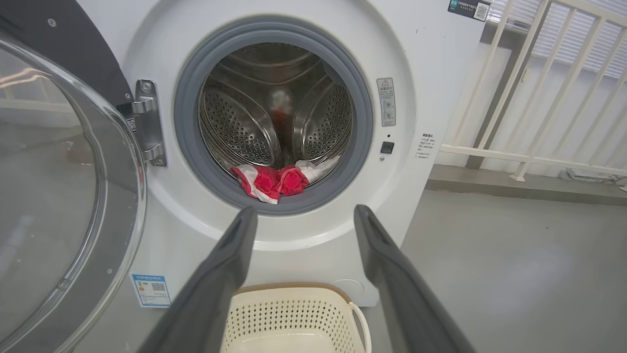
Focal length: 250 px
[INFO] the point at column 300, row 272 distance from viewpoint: 54.3 cm
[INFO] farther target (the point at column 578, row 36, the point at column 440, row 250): the point at column 578, row 36
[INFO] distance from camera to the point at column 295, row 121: 76.2 cm
